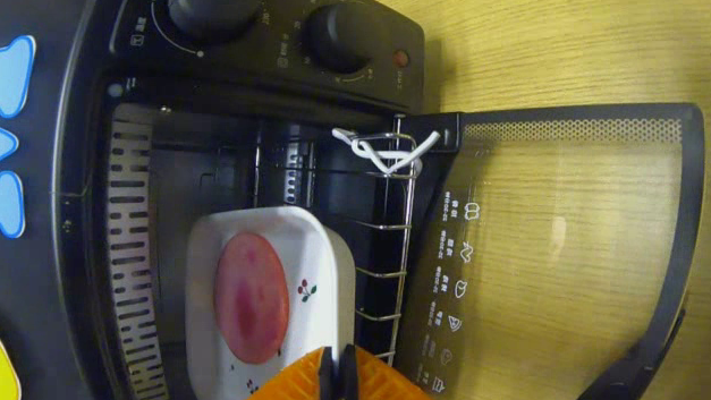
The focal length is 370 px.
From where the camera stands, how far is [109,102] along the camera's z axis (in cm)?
10.3

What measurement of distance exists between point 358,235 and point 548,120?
4.54 inches

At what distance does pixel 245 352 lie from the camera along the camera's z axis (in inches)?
7.70

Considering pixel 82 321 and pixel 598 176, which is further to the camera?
pixel 598 176

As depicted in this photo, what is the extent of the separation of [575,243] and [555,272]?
0.018m

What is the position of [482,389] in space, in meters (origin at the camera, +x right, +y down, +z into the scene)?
(0.068, 0.115, 0.160)

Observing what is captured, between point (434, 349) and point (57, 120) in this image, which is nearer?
point (57, 120)

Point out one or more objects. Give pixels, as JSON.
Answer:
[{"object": "white rectangular dish", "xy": [314, 263]}, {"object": "black toaster oven", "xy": [100, 240]}, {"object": "wire rack", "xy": [382, 240]}, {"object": "white cord", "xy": [382, 159]}]

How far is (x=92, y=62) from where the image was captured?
0.302 feet

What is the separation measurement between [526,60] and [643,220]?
105 mm

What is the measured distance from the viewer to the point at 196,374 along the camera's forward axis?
0.210 meters

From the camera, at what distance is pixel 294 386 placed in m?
0.108

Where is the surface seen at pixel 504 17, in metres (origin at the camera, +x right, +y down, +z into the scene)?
(0.083, -0.116, 0.165)

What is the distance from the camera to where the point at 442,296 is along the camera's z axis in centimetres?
18.7

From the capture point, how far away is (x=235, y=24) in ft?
0.369

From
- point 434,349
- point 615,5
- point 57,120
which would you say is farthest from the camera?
point 434,349

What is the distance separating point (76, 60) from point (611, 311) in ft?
0.775

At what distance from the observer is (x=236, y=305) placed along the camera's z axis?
0.206 m
